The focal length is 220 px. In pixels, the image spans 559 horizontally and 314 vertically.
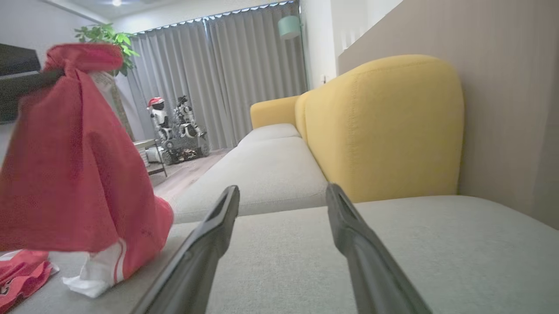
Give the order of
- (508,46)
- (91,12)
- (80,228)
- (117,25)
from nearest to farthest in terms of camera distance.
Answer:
(80,228)
(508,46)
(91,12)
(117,25)

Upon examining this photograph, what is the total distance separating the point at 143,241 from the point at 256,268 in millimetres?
171

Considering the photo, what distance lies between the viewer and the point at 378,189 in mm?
567

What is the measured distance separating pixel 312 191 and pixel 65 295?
0.57 metres

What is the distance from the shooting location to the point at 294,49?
3.44 meters

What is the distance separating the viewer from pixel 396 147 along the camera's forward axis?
1.732 ft

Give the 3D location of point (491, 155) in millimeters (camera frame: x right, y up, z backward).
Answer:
(492, 43, -484)

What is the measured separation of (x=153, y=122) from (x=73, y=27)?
148.4 centimetres

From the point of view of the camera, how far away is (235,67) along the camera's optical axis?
3.52 meters

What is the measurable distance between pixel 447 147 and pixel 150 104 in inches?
155.96

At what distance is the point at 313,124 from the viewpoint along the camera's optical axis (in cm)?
110.9

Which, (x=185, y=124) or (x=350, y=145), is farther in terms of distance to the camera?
(x=185, y=124)

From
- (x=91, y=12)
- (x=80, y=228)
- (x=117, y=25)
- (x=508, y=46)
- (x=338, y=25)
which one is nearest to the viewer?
(x=80, y=228)

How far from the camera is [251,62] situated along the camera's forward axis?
3499mm

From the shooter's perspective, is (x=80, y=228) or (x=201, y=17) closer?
(x=80, y=228)

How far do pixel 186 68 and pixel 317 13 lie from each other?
239.4 cm

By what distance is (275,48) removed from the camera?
3438 millimetres

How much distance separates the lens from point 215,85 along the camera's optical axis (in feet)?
11.80

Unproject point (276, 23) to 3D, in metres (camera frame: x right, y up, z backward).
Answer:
(-0.058, 2.375, -3.352)

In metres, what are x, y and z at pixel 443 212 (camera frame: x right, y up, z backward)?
(0.303, -0.070, -0.392)

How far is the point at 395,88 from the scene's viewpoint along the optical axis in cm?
49.6

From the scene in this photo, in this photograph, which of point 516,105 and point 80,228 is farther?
point 516,105

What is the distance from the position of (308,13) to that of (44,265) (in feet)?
10.50
